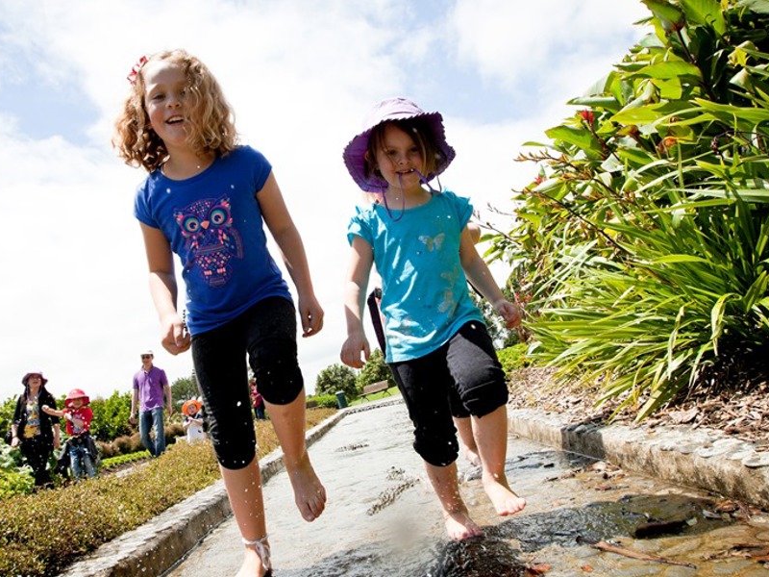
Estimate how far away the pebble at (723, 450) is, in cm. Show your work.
Edge pixels: (693, 451), (748, 452)
Physical span ≈ 19.1 cm
Apparent span = √((748 - 693)² + (452 - 451)²) = 55 px
Focal length ≈ 690 px
Distance from the camera = focal length × physical span / apparent span = 690 × 19.1 / 55 = 239.6 cm
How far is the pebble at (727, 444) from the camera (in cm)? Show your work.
Edge pixels: (712, 444), (747, 444)
Physical span ≈ 12.6 cm
Apparent span = 747 - 712 = 35 px
Distance from the camera = focal length × physical span / apparent span = 690 × 12.6 / 35 = 248.4 cm
